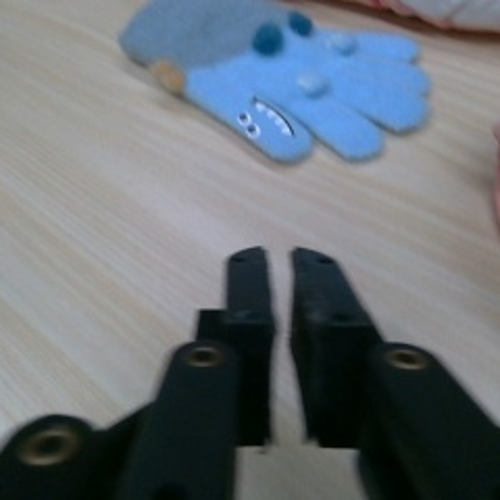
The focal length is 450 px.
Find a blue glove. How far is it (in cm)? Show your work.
Pixel: (296, 82)
Edges: (122, 41), (422, 120)
Size in the image = √((422 - 122)² + (120 - 41)²) = 310 px
Real size ≈ 13.9 cm
Depth = focal length × real size / size in the image = 450 × 13.9 / 310 = 20.2 cm
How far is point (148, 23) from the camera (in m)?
0.208
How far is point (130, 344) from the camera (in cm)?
14.8
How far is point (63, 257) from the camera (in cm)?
16.6
